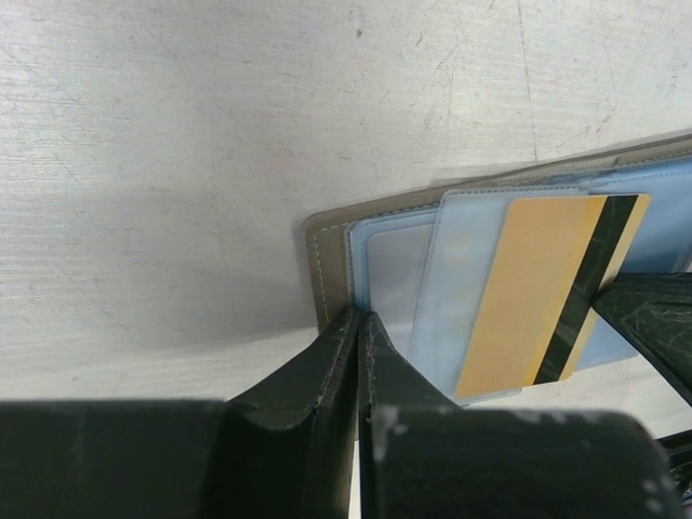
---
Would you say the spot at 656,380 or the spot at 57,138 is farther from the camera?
The spot at 656,380.
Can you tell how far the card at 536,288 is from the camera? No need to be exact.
16 centimeters.
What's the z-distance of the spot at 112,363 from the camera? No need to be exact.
14 centimeters.
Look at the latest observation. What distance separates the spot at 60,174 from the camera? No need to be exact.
10 centimeters.
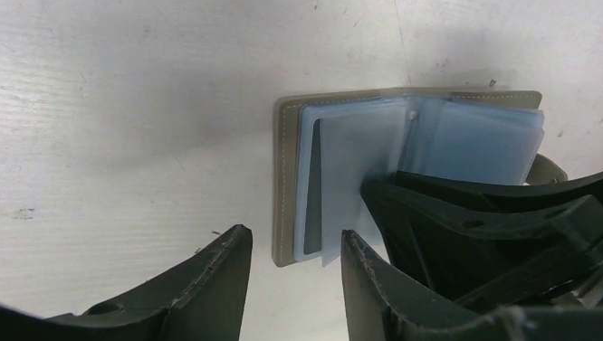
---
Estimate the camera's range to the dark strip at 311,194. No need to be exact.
22 centimeters.
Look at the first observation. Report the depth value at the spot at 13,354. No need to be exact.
12 centimeters.
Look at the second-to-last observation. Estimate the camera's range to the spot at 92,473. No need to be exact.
3 centimeters.
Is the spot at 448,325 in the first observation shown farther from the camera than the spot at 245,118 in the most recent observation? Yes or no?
No.
